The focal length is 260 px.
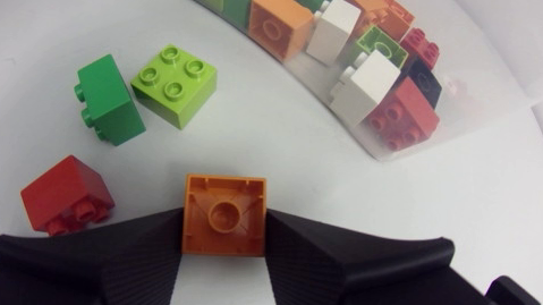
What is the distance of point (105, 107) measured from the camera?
0.089 meters

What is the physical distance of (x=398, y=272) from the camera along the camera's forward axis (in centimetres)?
5.2

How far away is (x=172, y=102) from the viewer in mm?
110

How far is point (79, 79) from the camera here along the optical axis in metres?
0.090

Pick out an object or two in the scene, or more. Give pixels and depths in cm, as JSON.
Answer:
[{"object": "red brick", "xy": [68, 195], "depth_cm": 7.4}, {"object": "lime brick", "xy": [176, 84], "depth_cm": 11.0}, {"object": "orange brick", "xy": [225, 214], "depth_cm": 12.2}, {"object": "dark green brick", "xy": [110, 98], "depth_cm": 9.1}]

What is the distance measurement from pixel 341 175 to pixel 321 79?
0.052m

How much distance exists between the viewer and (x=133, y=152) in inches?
4.56

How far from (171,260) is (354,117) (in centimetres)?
11.6

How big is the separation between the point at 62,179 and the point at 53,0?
0.641 ft

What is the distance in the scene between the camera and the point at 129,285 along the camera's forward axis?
0.056 metres

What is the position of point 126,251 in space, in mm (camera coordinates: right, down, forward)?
(-37, 27, 57)

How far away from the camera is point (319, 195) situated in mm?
130

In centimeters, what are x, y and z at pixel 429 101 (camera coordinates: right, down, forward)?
(6.6, -2.0, 9.1)

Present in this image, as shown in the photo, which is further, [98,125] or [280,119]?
[280,119]

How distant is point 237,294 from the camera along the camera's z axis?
106 millimetres

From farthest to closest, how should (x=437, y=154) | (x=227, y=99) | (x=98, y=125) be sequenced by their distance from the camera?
(x=437, y=154), (x=227, y=99), (x=98, y=125)

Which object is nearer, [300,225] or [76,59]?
[300,225]

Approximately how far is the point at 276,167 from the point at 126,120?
0.076 metres
